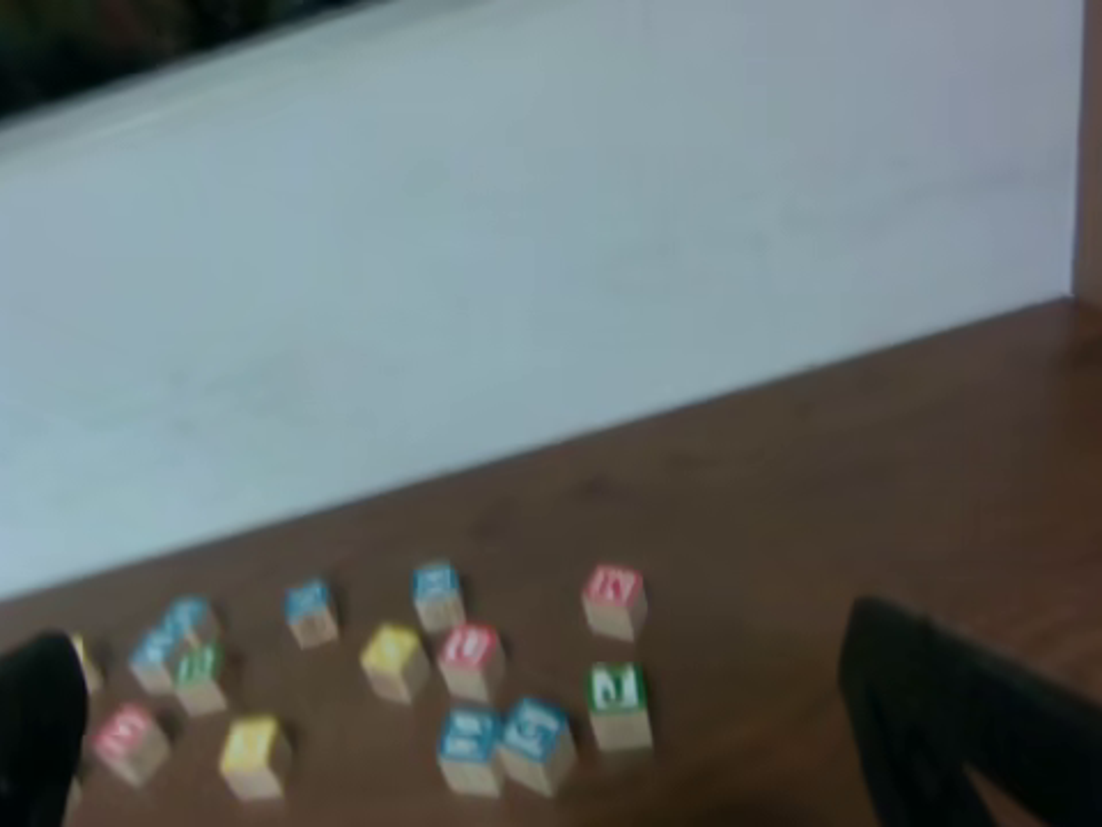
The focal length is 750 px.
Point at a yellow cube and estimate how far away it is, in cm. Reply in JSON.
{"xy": [396, 665], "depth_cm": 46.4}
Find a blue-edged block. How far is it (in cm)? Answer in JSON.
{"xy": [474, 727], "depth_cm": 40.9}
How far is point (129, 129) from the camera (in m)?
0.53
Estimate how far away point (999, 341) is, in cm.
63.1
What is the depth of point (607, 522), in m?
0.57
